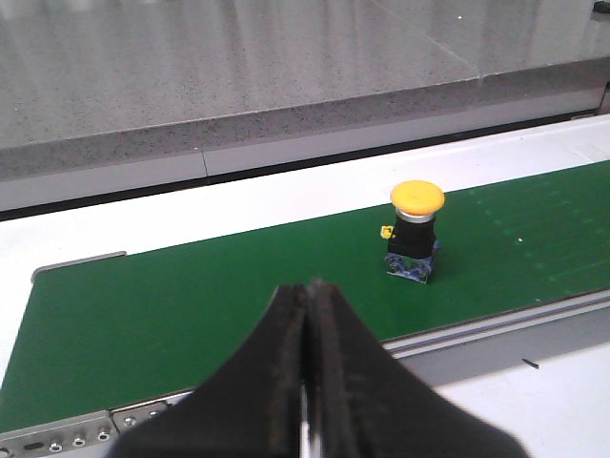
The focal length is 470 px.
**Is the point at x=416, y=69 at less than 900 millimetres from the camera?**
yes

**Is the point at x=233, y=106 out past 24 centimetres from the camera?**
yes

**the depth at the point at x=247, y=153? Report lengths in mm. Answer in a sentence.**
The point at x=247, y=153 sits 611 millimetres from the camera.

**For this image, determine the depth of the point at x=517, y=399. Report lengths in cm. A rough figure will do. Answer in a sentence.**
Relative to the camera, the point at x=517, y=399 sits at a depth of 36 centimetres.

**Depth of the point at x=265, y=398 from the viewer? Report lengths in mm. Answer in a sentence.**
In camera coordinates, the point at x=265, y=398 has a depth of 60 millimetres.

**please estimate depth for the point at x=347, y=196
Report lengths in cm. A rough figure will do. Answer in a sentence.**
From the viewpoint of this photo, the point at x=347, y=196 is 58 centimetres away.

